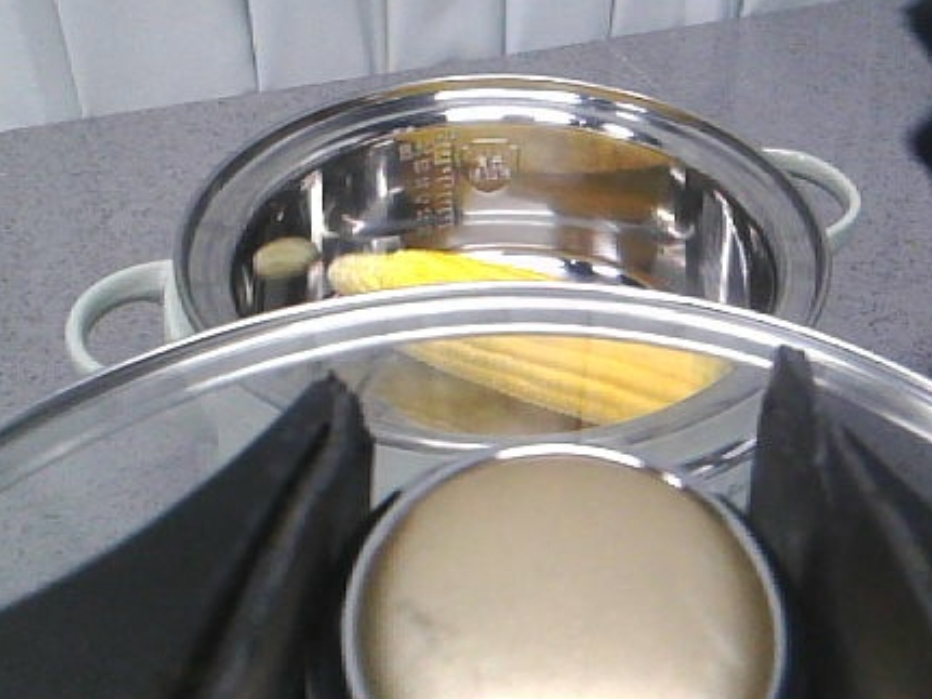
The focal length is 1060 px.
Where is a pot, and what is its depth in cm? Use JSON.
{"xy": [569, 180], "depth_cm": 49.4}
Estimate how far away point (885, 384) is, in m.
0.178
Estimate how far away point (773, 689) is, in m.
0.086
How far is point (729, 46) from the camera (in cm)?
86.7
